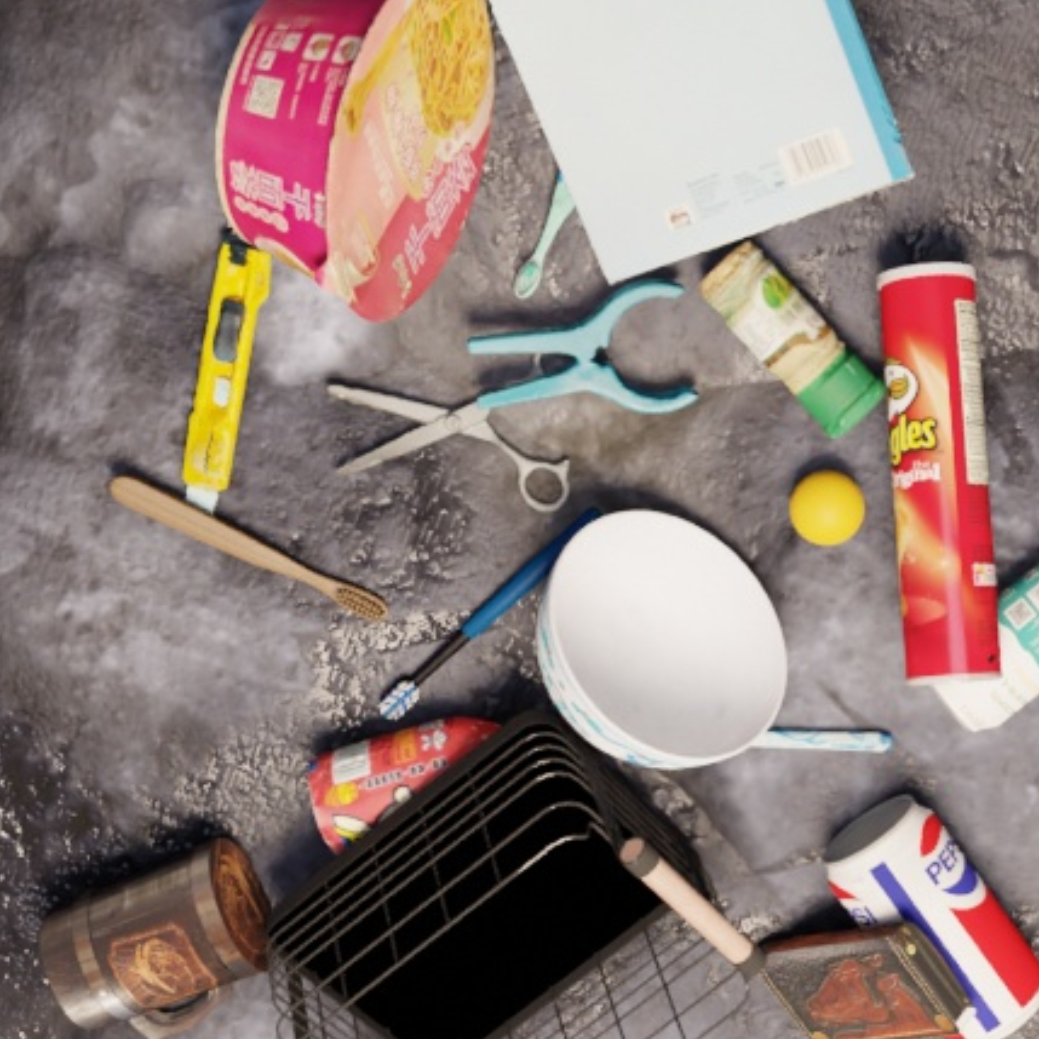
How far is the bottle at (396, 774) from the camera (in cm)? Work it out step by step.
Opposite edges: (326, 844), (488, 719)
Actual size across the view ≈ 11.4 cm
Apparent size = √((488 − 326)² + (844 − 719)²) = 205 px
Focal length ≈ 2220 px
Depth = focal length × actual size ÷ apparent size = 2220 × 11.4 ÷ 205 = 123.5 cm
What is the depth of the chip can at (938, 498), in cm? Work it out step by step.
Opposite edges: (925, 261), (954, 679)
Actual size across the view ≈ 21.9 cm
Apparent size = √((954 − 925)² + (679 − 261)²) = 419 px
Depth = focal length × actual size ÷ apparent size = 2220 × 21.9 ÷ 419 = 116.0 cm
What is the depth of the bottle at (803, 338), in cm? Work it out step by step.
Opposite edges: (719, 259), (865, 418)
Actual size across the view ≈ 11.4 cm
Apparent size = √((865 − 719)² + (418 − 259)²) = 216 px
Depth = focal length × actual size ÷ apparent size = 2220 × 11.4 ÷ 216 = 117.2 cm
